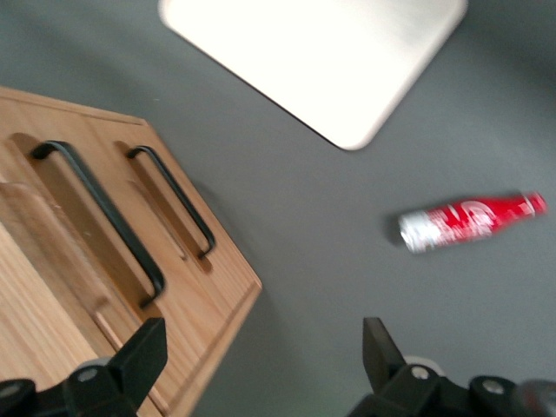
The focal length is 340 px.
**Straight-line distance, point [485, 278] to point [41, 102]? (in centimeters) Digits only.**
63.2

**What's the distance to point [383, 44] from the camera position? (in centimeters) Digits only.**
47.9

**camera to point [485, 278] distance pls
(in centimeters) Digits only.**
51.4

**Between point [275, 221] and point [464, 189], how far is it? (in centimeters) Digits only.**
29.1

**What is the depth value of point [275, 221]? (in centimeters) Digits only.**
54.9

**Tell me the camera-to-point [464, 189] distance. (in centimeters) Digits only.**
49.6

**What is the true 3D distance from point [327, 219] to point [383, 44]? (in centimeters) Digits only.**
27.0

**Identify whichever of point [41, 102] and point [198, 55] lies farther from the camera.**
point [198, 55]

